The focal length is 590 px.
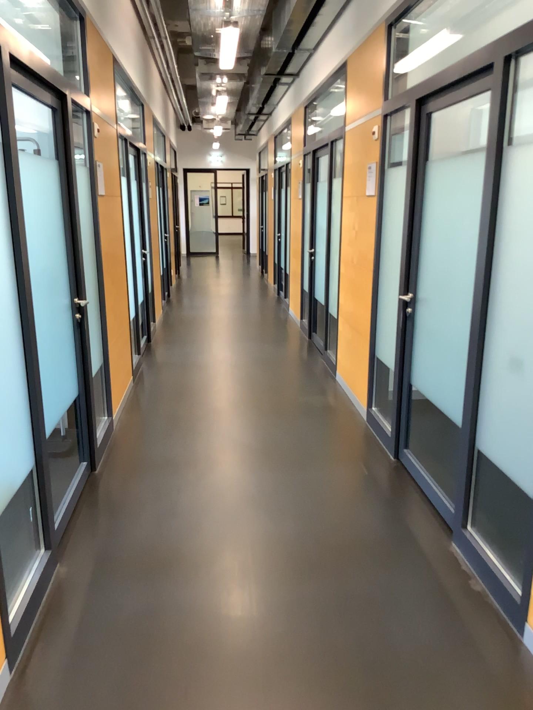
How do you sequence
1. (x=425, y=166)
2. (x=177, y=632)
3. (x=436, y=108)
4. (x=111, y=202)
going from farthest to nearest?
(x=111, y=202)
(x=425, y=166)
(x=436, y=108)
(x=177, y=632)

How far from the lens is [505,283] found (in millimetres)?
2289

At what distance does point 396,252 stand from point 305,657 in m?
2.17

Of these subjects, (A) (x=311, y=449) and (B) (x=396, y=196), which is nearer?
(B) (x=396, y=196)

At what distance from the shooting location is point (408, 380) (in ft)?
11.4

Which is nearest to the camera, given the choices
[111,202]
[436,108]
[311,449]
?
[436,108]

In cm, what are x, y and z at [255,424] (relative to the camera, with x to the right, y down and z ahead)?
(-7, 55, 419)

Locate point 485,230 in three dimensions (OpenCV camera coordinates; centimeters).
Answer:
(88, -47, 234)

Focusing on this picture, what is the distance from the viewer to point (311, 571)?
8.28 feet

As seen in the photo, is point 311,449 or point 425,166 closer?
point 425,166

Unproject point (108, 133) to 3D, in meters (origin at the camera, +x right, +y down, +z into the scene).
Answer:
(-1.07, -1.46, 4.00)

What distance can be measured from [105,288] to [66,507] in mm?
1605

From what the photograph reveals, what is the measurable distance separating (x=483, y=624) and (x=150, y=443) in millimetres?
2294

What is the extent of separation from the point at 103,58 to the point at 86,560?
320 cm

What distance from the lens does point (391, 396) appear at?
354cm

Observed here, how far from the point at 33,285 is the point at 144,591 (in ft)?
7.83

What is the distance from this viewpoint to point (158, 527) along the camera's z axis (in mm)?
2863

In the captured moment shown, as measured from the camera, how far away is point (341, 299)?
187 inches

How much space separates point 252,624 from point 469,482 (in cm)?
113

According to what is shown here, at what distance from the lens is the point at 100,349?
3994 millimetres

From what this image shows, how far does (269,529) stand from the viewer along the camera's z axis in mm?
2850

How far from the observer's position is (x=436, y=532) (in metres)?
2.82

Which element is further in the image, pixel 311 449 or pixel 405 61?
pixel 405 61
